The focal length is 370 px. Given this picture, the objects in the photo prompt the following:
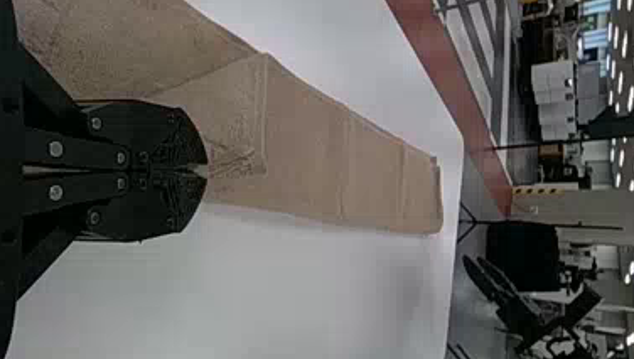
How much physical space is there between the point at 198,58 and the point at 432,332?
74.0cm

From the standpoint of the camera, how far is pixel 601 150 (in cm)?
669.2

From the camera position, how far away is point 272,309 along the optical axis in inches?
15.72

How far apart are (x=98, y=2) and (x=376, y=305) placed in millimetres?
533

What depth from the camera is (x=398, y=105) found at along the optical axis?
682mm

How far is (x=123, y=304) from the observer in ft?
0.903

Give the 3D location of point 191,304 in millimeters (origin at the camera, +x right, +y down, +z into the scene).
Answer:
(-108, 108, 320)

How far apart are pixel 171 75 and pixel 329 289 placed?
1.071 feet

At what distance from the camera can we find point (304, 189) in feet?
1.433

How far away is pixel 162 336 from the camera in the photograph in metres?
0.299

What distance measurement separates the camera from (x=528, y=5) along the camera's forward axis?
6.659m

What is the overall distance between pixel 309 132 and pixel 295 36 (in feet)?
0.391

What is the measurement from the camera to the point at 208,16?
339mm

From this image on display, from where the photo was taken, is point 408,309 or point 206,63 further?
point 408,309

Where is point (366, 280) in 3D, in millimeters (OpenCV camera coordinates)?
(78, 157, 568)

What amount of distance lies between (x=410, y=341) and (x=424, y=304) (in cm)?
9.3

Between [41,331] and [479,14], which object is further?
[479,14]

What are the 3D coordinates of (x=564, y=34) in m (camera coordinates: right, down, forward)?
(4.537, -2.665, 6.430)

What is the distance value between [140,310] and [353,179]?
32.0 centimetres

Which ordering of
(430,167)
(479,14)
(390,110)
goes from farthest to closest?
(479,14), (430,167), (390,110)

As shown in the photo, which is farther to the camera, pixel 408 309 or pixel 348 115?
pixel 408 309

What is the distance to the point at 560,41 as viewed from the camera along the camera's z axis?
254.35 inches

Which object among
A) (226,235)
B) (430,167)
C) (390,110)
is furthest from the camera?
(430,167)
